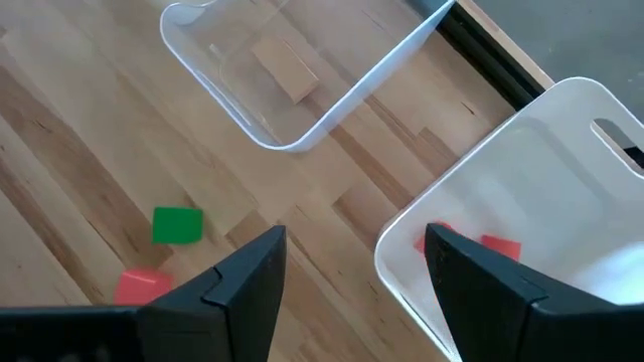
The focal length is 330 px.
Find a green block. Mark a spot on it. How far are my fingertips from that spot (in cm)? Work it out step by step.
Where the fingertips would meet: at (359, 237), depth ≈ 10.9 cm
Green block: at (177, 221), depth ≈ 27.1 cm
Forward = object depth − fingertip depth = 27.1 − 10.9 = 16.2 cm
Right of the fingertips ≈ -13.5 cm
Down from the fingertips ≈ 1.5 cm
Straight-line distance = √(forward² + right² + down²) = √(16.2² + (-13.5)² + 1.5²) = 21.1 cm
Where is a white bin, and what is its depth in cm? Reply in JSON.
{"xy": [352, 38], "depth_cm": 30.7}
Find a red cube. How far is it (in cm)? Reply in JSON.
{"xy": [144, 285], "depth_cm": 26.8}
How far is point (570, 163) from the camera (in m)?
0.282
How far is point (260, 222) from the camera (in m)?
0.297
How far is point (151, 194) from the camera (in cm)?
30.3
